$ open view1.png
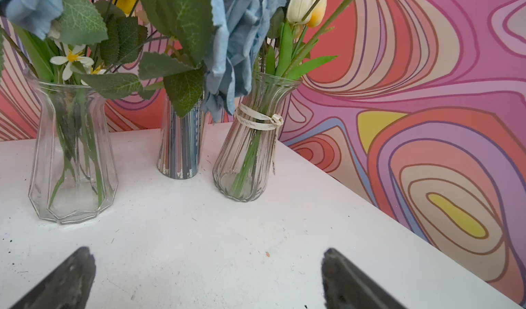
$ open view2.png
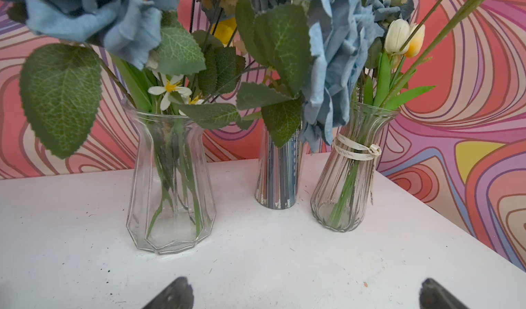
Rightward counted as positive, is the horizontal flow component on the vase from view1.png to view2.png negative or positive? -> positive
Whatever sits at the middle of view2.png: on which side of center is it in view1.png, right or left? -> left
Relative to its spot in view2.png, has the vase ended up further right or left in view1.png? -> left
